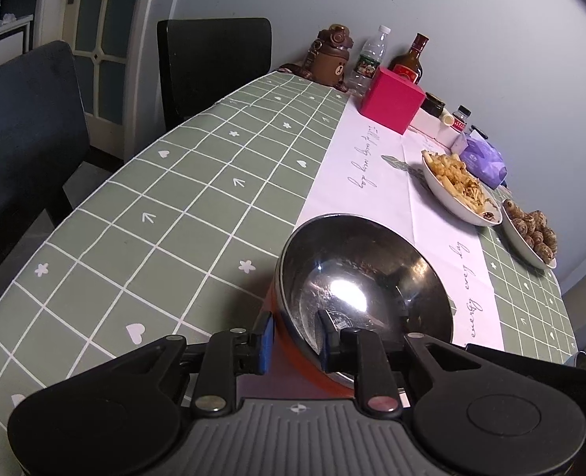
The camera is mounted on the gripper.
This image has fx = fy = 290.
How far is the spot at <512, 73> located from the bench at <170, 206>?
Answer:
Roughly 0.975 meters
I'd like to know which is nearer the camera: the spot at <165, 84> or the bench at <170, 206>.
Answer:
The bench at <170, 206>
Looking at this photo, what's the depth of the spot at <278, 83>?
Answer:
Roughly 0.588 meters
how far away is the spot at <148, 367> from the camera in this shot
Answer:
Roughly 0.075 meters
